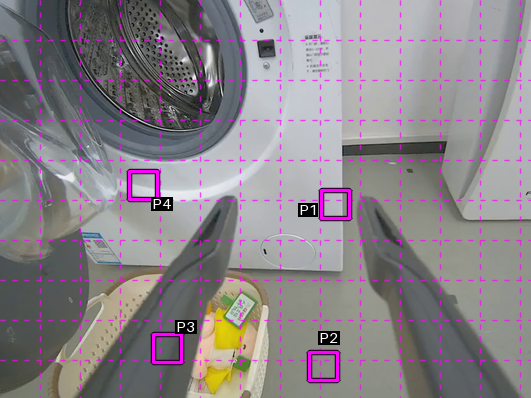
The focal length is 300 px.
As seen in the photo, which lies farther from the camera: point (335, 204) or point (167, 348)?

Point (335, 204)

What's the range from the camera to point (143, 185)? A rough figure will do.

60 cm

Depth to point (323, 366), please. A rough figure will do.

53 cm

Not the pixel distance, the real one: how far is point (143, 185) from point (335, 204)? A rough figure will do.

36 cm

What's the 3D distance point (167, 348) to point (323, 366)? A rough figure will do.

55 cm

